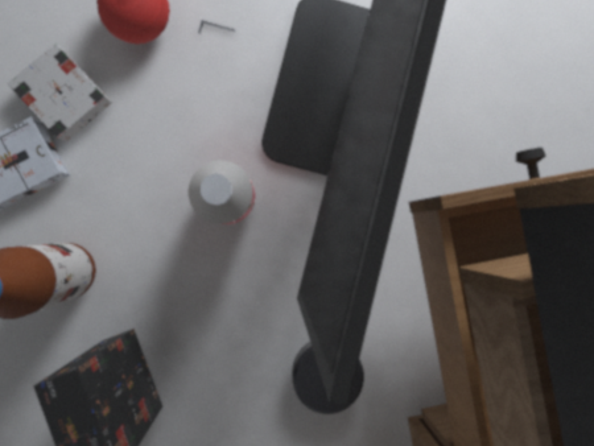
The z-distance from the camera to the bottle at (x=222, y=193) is fifty-one centimetres.
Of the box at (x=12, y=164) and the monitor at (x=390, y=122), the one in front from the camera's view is the monitor.
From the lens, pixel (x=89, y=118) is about sixty-three centimetres away.
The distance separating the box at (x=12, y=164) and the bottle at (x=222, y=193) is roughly twenty-seven centimetres.
